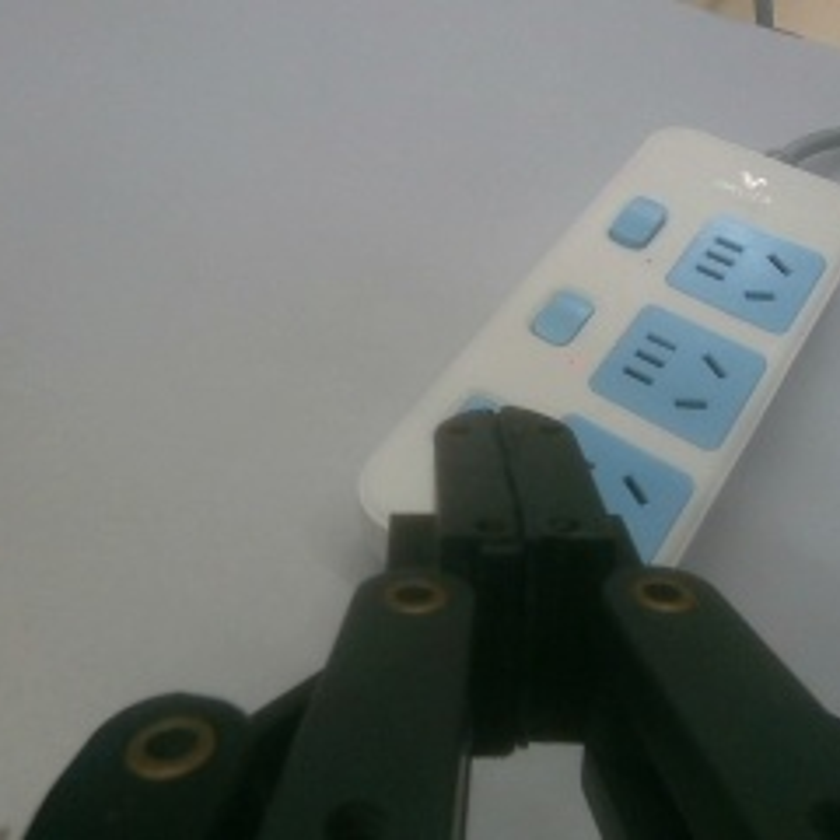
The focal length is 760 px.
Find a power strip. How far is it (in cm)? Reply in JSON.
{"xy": [645, 337], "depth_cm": 19.2}
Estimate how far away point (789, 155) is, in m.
0.249
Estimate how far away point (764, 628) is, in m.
0.182
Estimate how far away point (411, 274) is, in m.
0.248
